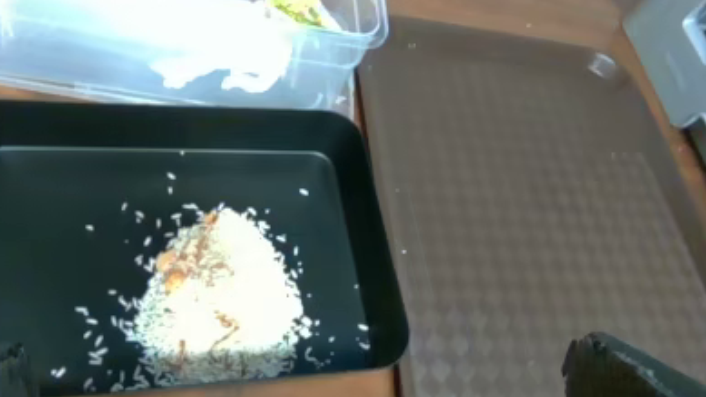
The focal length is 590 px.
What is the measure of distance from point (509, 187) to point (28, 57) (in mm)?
383

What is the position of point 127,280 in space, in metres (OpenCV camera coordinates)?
(-0.141, 0.051, 0.361)

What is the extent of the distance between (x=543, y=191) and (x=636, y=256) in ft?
0.29

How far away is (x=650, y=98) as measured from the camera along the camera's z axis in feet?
2.06

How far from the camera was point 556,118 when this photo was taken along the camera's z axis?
56.5 cm

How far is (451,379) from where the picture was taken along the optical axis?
0.40m

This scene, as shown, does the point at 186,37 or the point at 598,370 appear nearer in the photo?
the point at 598,370

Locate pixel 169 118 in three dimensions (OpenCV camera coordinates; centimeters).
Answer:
(-12.8, -5.6, 39.9)

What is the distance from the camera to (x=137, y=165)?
402 mm

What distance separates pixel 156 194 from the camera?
0.40 meters

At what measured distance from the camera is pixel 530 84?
0.58m

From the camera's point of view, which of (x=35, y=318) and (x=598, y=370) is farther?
(x=35, y=318)

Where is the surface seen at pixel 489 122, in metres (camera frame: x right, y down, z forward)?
(0.119, -0.068, 0.534)

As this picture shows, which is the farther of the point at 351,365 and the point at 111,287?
the point at 351,365

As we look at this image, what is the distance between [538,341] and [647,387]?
0.38 m

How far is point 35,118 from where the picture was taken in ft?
1.20

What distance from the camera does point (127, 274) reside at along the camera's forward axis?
14.27 inches

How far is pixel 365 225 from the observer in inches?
16.52

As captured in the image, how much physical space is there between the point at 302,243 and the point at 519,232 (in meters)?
0.18

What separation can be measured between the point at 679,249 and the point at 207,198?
39.8 centimetres

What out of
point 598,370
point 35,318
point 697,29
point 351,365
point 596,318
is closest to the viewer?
point 598,370

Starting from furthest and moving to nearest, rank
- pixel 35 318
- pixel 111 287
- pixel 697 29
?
pixel 697 29, pixel 111 287, pixel 35 318

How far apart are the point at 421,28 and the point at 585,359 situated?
20.04 inches
